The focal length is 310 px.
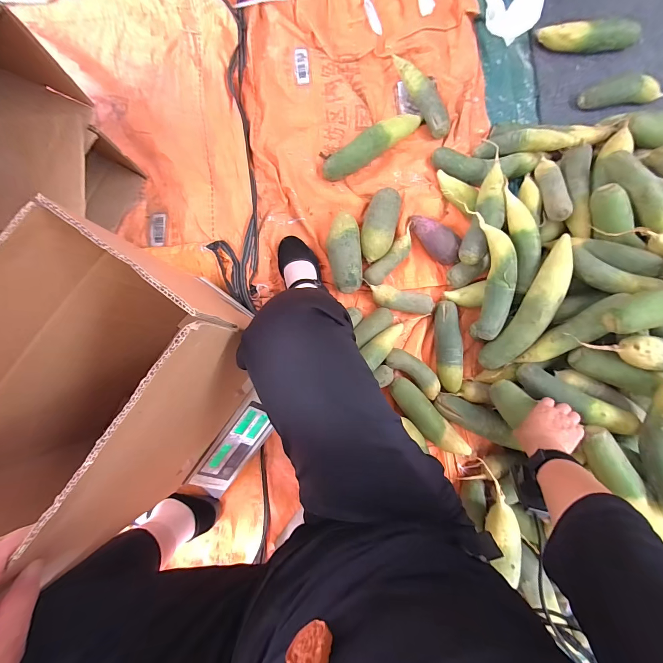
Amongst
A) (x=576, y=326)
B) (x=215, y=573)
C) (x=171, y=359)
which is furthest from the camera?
(x=576, y=326)

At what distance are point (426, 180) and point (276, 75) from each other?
0.465 m

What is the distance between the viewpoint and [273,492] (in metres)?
0.691

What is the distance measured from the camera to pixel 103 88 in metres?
0.753

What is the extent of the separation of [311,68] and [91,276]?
761 millimetres

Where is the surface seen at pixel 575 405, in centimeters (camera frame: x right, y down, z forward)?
(46.6, 14.1, 59.0)

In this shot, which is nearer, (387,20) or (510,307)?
(510,307)

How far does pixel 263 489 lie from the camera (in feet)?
2.257

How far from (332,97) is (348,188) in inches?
9.53

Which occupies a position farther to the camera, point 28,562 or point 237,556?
point 237,556

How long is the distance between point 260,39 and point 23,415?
0.969 metres

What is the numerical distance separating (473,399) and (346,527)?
1.462 feet

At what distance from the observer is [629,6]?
81.6 cm

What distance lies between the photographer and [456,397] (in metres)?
0.677

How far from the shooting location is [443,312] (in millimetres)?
700

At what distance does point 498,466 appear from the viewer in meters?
0.661

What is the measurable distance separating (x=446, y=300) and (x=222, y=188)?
593 millimetres

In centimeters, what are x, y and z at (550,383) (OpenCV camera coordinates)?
(43.9, 10.5, 61.7)

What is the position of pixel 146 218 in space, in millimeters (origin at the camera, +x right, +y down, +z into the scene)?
(-457, -279, 761)

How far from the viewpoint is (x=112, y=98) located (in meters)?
0.746

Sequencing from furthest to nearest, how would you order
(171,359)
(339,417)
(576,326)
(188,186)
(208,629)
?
(188,186), (576,326), (208,629), (339,417), (171,359)

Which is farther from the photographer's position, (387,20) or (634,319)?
(387,20)

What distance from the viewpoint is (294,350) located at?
27.8 cm
